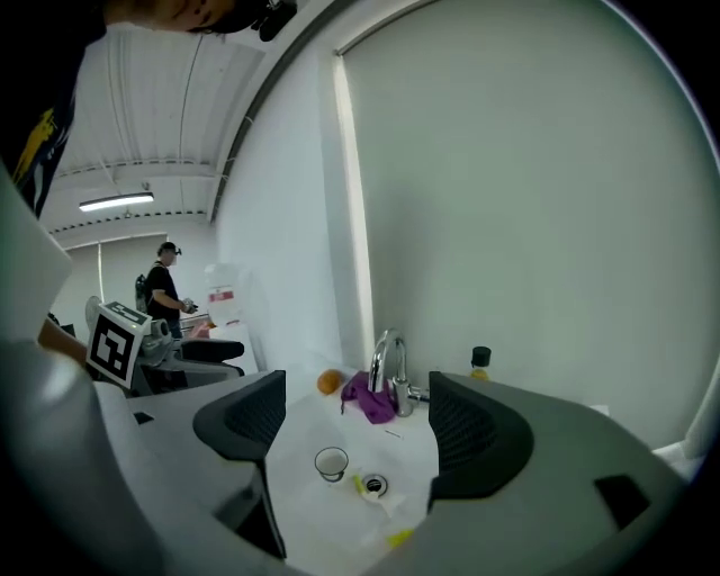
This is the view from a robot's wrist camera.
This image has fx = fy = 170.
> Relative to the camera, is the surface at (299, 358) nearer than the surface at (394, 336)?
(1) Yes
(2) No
2
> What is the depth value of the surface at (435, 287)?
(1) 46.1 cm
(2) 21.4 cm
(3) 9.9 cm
1
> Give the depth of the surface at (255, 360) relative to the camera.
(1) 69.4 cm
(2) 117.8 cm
2
